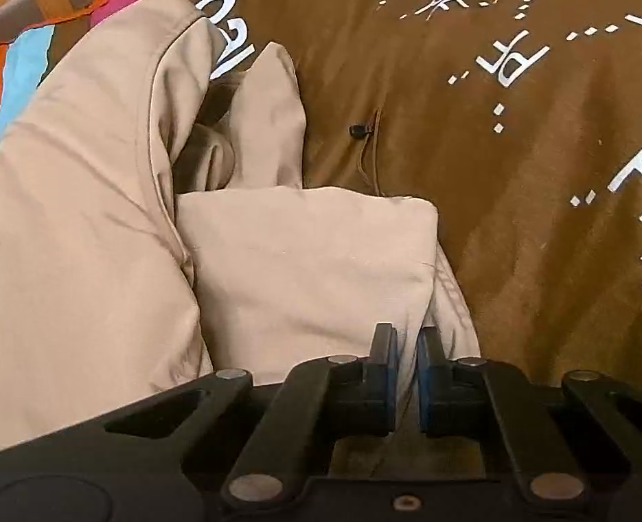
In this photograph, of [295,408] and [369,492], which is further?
[295,408]

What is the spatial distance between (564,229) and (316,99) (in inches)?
8.09

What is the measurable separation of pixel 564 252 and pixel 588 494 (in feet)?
0.39

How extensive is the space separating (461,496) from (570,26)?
193 millimetres

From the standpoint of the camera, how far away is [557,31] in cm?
18.2

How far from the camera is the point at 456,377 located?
100mm

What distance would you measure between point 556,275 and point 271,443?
0.12 meters

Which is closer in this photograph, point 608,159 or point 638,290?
point 638,290

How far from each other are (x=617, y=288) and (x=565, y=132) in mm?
64

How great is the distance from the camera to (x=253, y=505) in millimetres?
56

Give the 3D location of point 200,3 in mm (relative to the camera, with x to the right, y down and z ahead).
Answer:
(-131, -254, 465)

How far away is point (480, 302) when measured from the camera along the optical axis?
17.5cm

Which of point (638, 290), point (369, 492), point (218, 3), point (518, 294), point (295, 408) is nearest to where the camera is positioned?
point (369, 492)

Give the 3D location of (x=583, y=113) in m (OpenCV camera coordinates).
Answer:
(0.091, -0.051, 0.158)

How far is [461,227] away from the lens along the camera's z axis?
19.4 centimetres

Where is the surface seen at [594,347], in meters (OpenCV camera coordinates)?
(0.079, 0.027, 0.134)

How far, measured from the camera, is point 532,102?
7.02 inches

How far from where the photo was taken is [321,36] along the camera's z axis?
0.34 m

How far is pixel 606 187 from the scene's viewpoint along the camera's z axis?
0.14 m

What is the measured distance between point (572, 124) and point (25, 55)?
66.9 cm

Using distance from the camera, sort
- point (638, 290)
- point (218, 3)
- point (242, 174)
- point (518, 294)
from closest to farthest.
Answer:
point (638, 290)
point (518, 294)
point (242, 174)
point (218, 3)

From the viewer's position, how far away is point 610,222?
0.14 meters
